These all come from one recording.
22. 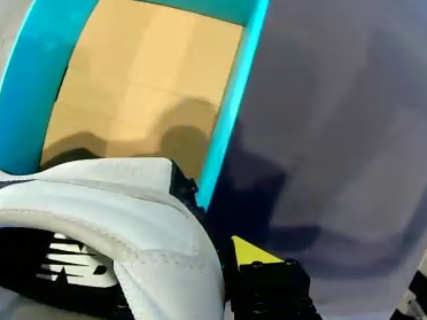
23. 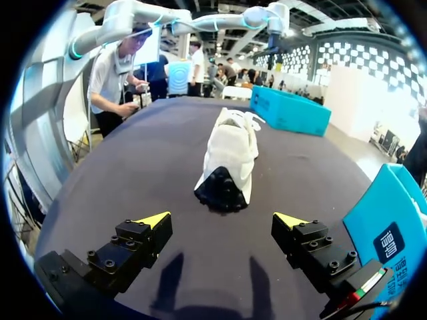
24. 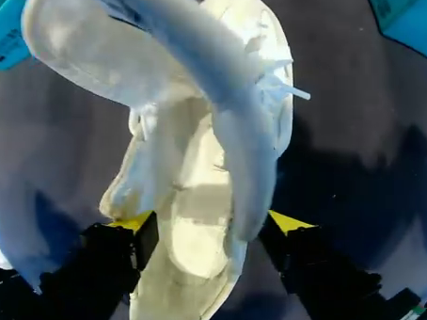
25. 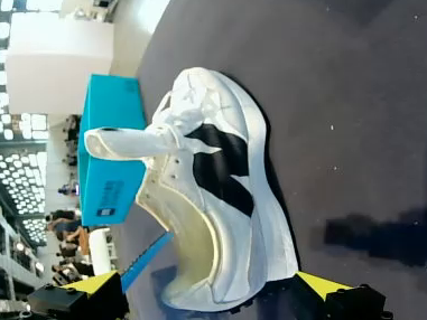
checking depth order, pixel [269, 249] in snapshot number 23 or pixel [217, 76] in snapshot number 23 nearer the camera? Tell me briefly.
Looks like pixel [269, 249] in snapshot number 23.
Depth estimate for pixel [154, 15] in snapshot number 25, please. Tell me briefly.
2985 mm from the camera.
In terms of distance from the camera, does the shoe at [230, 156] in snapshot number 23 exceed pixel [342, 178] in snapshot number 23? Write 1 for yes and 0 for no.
0
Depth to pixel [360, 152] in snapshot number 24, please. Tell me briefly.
About 163 mm from the camera.
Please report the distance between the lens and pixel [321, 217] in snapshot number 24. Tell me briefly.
Pixel [321, 217] in snapshot number 24 sits about 175 mm away.
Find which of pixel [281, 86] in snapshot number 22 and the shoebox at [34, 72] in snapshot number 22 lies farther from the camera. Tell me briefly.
It's pixel [281, 86] in snapshot number 22.
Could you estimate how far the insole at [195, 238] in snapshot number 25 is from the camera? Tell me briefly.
About 204 mm from the camera.
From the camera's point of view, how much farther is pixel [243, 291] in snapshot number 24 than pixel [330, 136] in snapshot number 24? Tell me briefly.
That's about 28 mm.
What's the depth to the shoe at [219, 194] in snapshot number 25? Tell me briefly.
The camera is 195 mm from the shoe at [219, 194] in snapshot number 25.
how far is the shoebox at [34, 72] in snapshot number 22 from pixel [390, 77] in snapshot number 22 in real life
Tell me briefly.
Approximately 650 mm.
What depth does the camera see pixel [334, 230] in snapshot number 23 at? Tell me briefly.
Its depth is about 170 mm.
